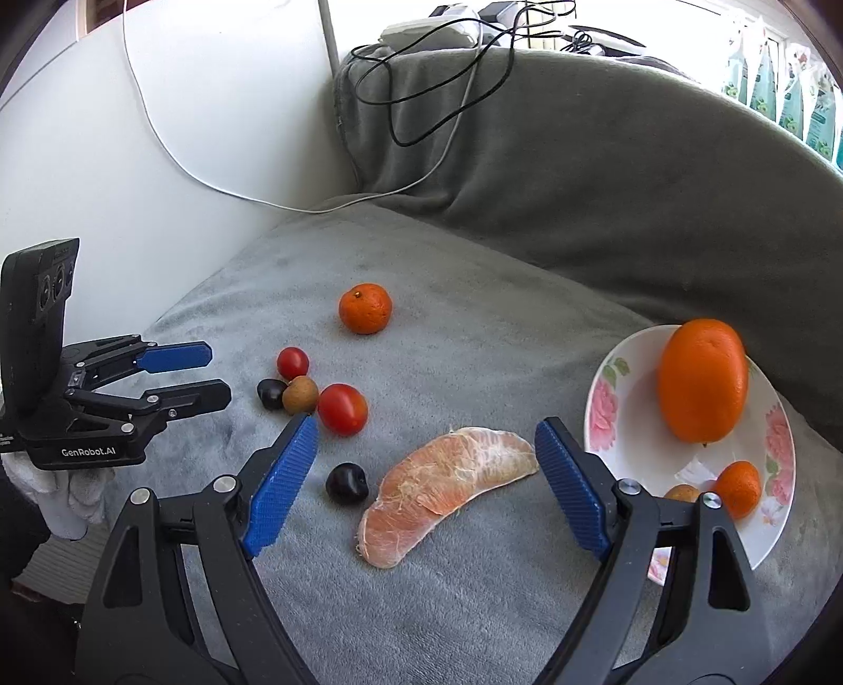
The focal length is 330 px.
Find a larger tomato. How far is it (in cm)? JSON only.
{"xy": [343, 410], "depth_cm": 18.3}
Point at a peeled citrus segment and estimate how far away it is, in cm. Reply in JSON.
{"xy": [467, 462], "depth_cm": 15.6}
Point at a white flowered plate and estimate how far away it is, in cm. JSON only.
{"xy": [627, 431], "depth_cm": 16.1}
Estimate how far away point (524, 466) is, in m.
0.164
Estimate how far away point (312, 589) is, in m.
0.126
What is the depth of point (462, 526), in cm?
15.1
